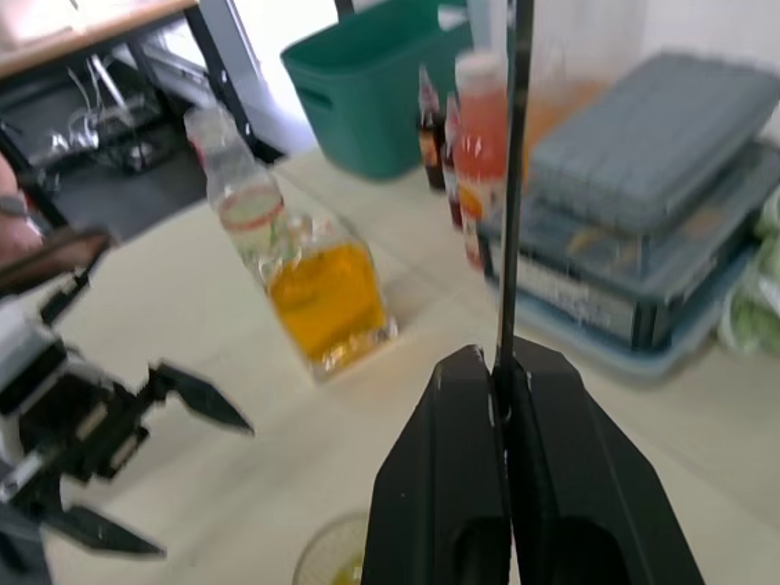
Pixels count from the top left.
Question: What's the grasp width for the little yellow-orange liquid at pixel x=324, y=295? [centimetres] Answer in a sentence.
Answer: The real-world width of the little yellow-orange liquid at pixel x=324, y=295 is close to 8.1 cm.

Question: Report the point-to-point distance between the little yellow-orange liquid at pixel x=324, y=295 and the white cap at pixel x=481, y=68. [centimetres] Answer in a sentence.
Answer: The vector from the little yellow-orange liquid at pixel x=324, y=295 to the white cap at pixel x=481, y=68 has a length of 21.7 cm.

